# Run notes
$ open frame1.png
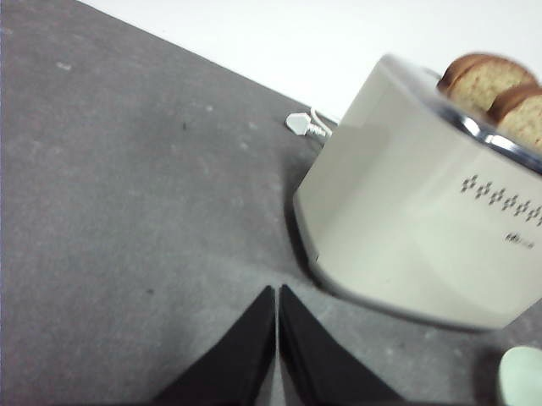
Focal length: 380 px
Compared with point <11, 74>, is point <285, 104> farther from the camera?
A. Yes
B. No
A.
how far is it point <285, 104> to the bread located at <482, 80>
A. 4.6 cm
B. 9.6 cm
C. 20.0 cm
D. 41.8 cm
D.
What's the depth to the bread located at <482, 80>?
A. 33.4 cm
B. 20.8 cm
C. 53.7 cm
A.
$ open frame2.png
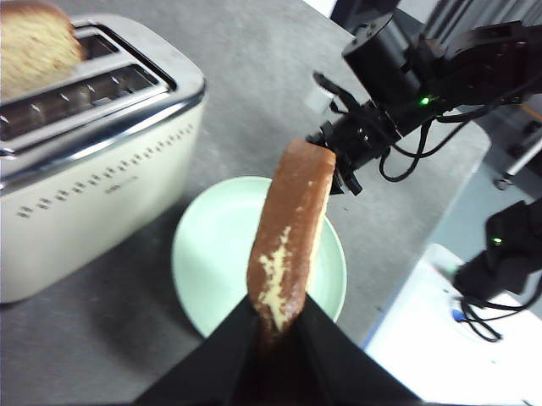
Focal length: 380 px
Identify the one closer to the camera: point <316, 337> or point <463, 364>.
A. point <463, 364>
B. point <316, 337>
B.
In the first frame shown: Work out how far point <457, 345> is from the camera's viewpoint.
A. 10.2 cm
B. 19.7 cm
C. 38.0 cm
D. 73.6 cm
C.
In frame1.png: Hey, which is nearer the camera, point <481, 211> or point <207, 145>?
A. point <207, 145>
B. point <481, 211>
B.
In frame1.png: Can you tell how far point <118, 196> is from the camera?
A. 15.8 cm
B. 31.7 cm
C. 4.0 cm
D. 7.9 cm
B.
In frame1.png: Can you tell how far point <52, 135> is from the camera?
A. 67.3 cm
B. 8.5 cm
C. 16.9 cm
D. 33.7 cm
D.
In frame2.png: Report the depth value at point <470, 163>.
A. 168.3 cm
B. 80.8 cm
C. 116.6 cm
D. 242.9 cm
B.
